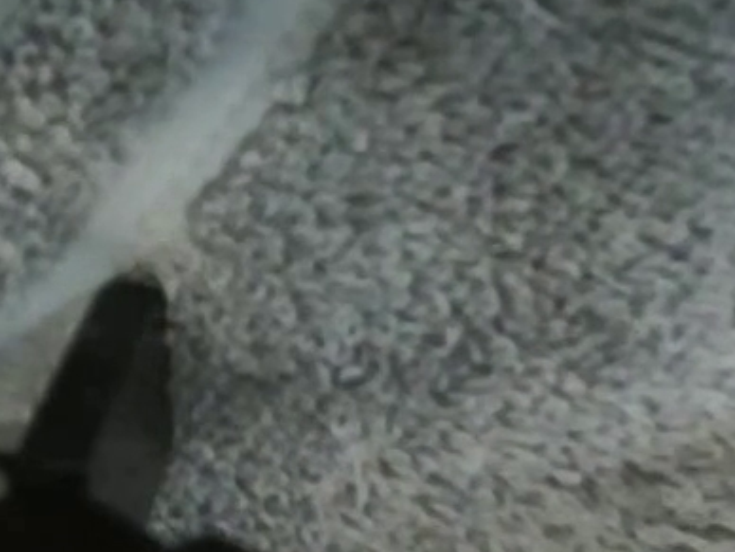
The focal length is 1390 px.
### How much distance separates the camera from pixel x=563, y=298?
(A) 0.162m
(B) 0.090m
A

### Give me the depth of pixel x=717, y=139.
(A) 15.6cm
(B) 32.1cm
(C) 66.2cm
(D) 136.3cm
A

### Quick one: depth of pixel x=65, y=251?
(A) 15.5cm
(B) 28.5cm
A

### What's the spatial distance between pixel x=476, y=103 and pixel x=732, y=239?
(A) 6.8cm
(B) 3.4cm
B

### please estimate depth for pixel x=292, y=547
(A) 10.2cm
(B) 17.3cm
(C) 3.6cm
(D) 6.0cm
B

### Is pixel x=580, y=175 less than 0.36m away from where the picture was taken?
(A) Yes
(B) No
A

